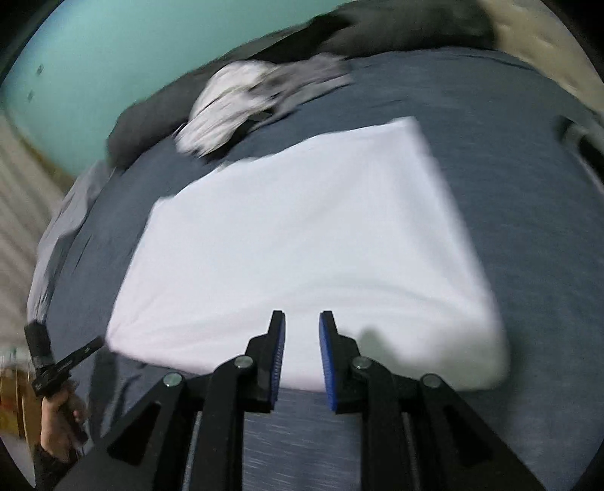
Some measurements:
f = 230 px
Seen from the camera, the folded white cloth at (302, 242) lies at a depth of 227 millimetres.
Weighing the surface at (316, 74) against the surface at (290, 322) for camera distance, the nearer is the surface at (290, 322).
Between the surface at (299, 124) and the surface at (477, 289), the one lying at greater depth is the surface at (299, 124).
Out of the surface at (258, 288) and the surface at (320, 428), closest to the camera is the surface at (320, 428).
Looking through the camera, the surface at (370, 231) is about 203 millimetres away.
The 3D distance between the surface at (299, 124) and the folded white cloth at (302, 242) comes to 287 millimetres.
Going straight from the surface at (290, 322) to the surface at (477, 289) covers 162 millimetres.
